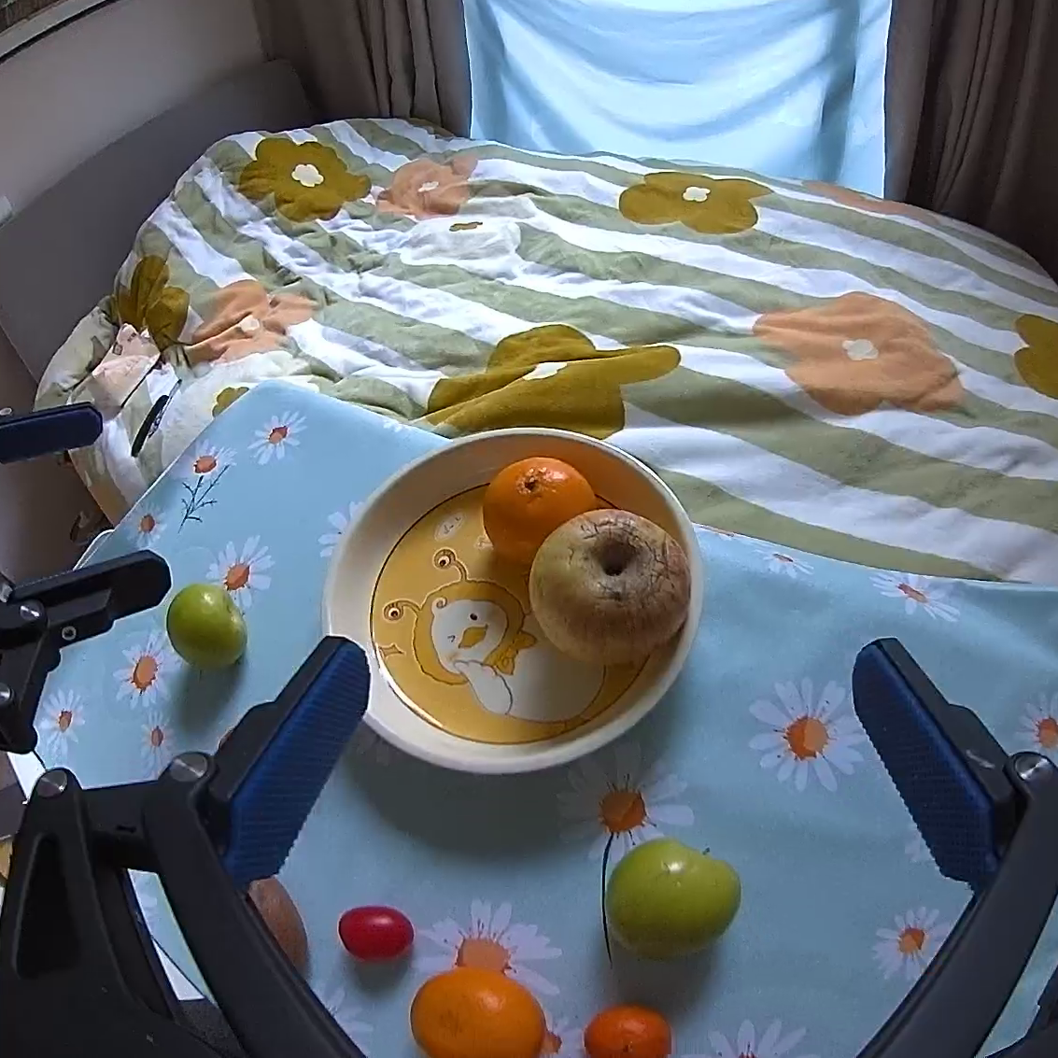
### the depth at the yellow-brown apple located at (609, 585)? A rough figure will do. Don't use digits.
Twenty-four centimetres

### Is the red cherry tomato located at (375, 933) or the cream bowl located at (345, 592) the nearer one?
The red cherry tomato

### How far away does the striped flower quilt located at (700, 293) sit from the point where this was shot? A rough figure will do. Don't use digits.
Seventy-eight centimetres

### Judging by the image, how wide do you think the yellow-brown apple located at (609, 585) is? A rough figure will do. Don't use digits.
Seven centimetres

